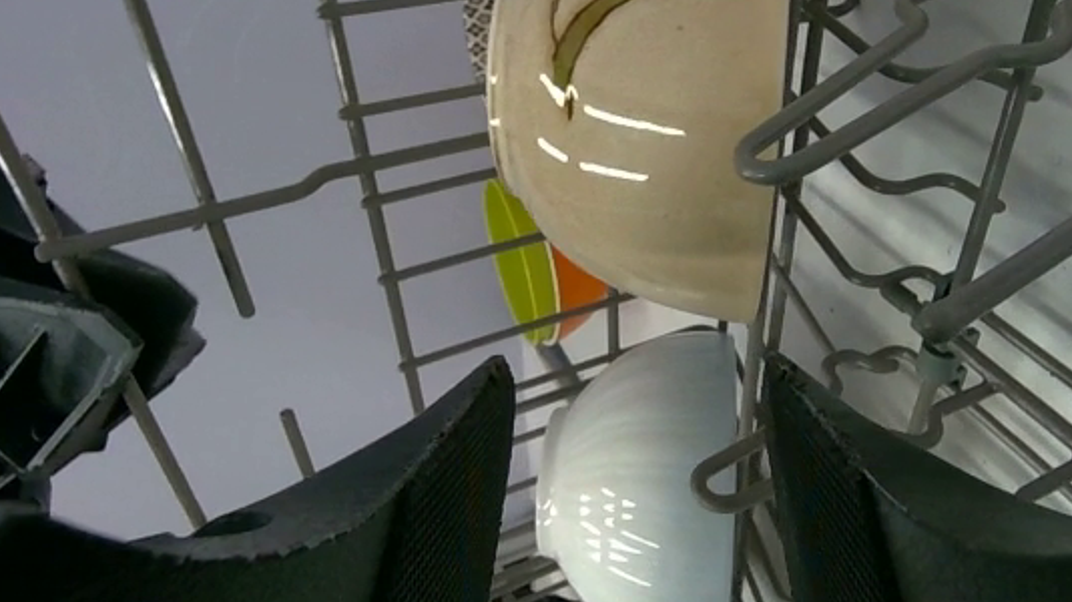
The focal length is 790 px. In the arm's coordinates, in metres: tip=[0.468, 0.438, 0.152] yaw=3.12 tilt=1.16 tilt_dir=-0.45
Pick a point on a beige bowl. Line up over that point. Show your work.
Beige bowl: at (639, 31)
Going straight down, the gripper lands at: (995, 253)
Offset right in the picture ≈ -0.024 m
Offset up in the picture ≈ 0.053 m
Picture right, in the arm's axes = (cos(yaw), sin(yaw)) = (cos(3.12), sin(3.12)) = (-1.000, 0.022)
Picture up, in the arm's axes = (-sin(yaw), cos(yaw)) = (-0.022, -1.000)
Move = offset right * picture right + offset up * picture up = -0.024 * (-1.000, 0.022) + 0.053 * (-0.022, -1.000) = (0.023, -0.054) m
New position = tip + move = (0.468, 0.438) + (0.023, -0.054) = (0.491, 0.384) m
Distance to move = sqrt(0.023^2 + (-0.054)^2) = 0.059 m
Lined up already (within 0.02 m)? 0.059 >= 0.02, so no
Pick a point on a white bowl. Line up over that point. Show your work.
White bowl: at (643, 554)
Going straight down, the gripper lands at: (995, 253)
Offset right in the picture ≈ -0.041 m
Offset up in the picture ≈ -0.107 m
Picture right, in the arm's axes = (cos(yaw), sin(yaw)) = (cos(3.12), sin(3.12)) = (-1.000, 0.022)
Picture up, in the arm's axes = (-sin(yaw), cos(yaw)) = (-0.022, -1.000)
Move = offset right * picture right + offset up * picture up = -0.041 * (-1.000, 0.022) + (-0.107) * (-0.022, -1.000) = (0.043, 0.106) m
New position = tip + move = (0.468, 0.438) + (0.043, 0.106) = (0.511, 0.544) m
Distance to move = sqrt(0.043^2 + 0.106^2) = 0.114 m
Lined up already (within 0.02 m)? 0.114 >= 0.02, so no
